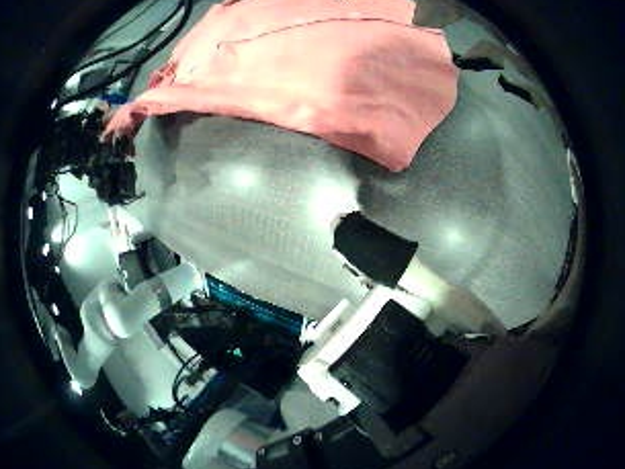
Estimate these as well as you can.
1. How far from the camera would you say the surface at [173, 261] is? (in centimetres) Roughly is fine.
97
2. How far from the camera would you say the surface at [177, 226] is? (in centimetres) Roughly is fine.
25
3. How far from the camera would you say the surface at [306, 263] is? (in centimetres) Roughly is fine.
19
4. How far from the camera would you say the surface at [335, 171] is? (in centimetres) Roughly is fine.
15
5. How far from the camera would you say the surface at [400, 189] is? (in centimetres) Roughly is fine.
13
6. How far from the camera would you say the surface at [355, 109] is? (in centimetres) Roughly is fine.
10
